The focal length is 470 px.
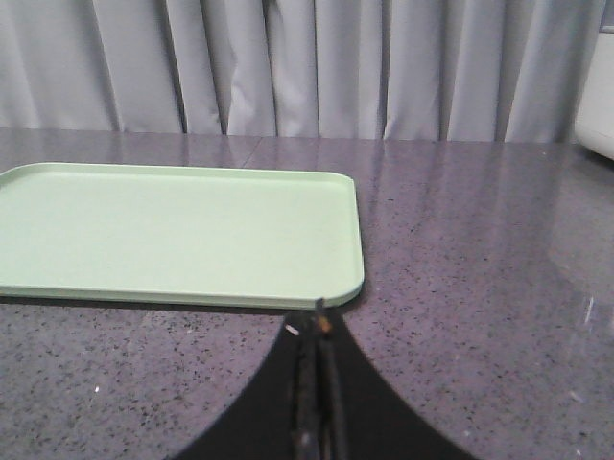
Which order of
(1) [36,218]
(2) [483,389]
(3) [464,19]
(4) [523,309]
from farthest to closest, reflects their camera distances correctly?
(3) [464,19] → (1) [36,218] → (4) [523,309] → (2) [483,389]

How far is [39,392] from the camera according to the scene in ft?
0.77

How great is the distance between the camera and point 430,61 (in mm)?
688

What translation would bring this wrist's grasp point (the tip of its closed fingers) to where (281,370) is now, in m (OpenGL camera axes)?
(-0.007, 0.005, 0.031)

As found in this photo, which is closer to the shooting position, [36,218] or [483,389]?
[483,389]

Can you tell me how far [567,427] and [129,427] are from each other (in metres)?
0.20

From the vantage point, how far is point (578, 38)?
669mm

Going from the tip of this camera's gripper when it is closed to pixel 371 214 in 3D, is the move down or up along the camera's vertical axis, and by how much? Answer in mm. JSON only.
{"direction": "up", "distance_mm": 36}

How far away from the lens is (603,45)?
22.99 inches

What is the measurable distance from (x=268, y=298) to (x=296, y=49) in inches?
19.95

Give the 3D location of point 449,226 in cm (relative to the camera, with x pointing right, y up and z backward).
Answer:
(13.1, -0.7, -42.6)

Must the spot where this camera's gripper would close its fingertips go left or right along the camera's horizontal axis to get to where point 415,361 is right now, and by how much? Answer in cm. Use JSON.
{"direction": "right", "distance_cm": 5.8}

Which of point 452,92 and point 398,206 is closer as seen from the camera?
point 398,206

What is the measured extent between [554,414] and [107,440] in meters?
0.20

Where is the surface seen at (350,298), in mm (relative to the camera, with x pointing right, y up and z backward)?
(29, -50, -298)

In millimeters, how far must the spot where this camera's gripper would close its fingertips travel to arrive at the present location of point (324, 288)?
204

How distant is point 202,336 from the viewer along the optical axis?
0.28m

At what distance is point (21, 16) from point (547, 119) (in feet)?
2.63

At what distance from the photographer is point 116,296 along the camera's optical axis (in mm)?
300

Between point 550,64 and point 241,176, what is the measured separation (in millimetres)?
483

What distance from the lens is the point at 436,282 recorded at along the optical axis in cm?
33.5

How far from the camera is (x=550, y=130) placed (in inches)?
28.54

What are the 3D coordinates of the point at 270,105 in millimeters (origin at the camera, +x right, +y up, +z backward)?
(-53, 178, -746)

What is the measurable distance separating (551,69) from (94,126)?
2.309ft

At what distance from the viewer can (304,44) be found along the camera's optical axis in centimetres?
69.3

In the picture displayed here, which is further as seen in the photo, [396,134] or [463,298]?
[396,134]

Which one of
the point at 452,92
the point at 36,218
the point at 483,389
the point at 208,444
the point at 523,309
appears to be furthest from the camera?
the point at 452,92
